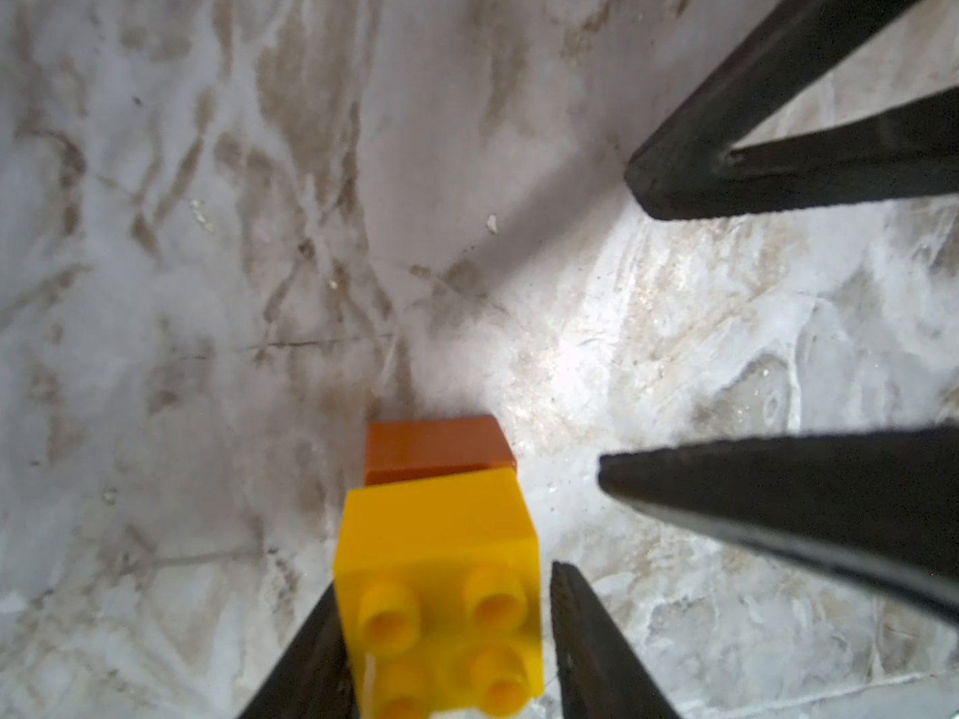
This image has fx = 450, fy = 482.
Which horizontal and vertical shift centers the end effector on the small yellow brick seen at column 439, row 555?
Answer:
left 0.1 inches, up 1.1 inches
